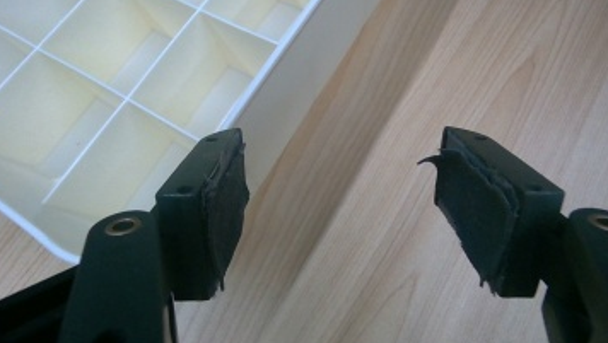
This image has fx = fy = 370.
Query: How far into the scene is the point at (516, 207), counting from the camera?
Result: It's 7.2 centimeters away.
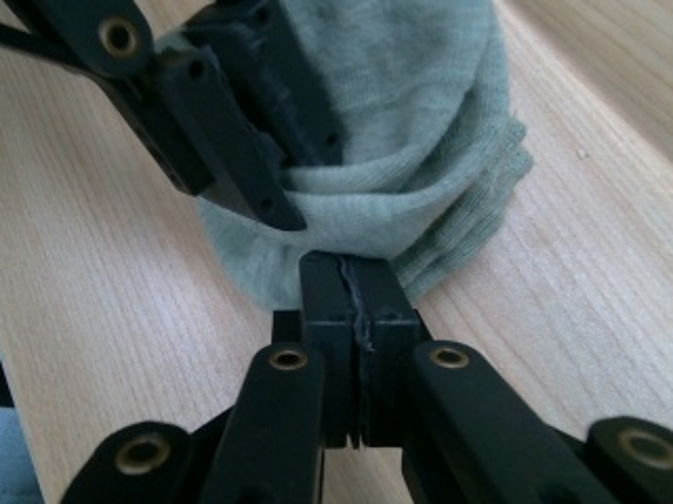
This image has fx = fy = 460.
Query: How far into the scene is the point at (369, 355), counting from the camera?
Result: It's 6.1 centimeters away.
